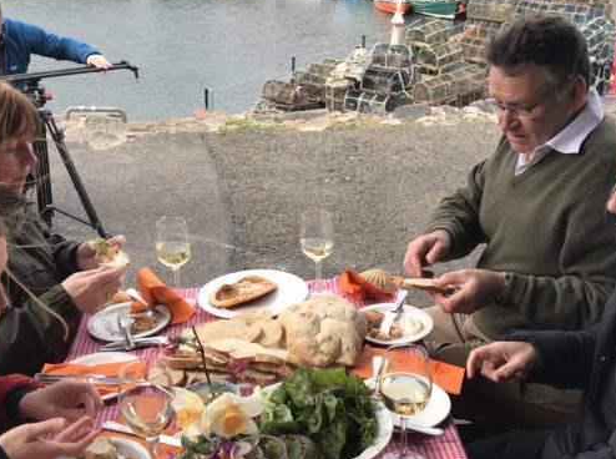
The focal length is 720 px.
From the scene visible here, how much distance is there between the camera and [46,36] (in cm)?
624

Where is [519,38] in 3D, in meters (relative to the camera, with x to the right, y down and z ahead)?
(0.77, -0.70, 2.69)

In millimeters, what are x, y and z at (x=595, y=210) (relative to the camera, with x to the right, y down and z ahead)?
(1056, -69, 2658)

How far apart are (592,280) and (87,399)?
1830 mm

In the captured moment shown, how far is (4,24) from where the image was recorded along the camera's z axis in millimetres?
6037

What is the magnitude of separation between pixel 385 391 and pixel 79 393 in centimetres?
87

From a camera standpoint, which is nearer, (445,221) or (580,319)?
(580,319)

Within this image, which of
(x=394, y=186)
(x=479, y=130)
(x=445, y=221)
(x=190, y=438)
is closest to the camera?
(x=190, y=438)

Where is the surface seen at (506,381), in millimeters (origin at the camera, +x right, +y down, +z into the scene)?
(626, 478, 2239)

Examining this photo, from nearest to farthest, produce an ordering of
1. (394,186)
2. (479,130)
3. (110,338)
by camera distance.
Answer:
(110,338) < (394,186) < (479,130)

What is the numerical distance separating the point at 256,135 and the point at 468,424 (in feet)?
18.8

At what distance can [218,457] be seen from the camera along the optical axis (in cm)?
156

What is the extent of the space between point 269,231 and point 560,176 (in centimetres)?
351

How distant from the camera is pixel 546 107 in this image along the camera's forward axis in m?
2.74

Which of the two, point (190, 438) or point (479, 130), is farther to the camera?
point (479, 130)

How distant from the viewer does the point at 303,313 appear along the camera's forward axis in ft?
7.32

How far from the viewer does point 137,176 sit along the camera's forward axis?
6.88 meters

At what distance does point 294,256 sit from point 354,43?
87.9 feet

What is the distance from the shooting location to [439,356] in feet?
9.80

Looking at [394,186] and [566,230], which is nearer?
[566,230]

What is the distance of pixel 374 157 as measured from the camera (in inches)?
297

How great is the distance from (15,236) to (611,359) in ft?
6.89

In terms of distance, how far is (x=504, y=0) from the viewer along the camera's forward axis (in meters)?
20.1
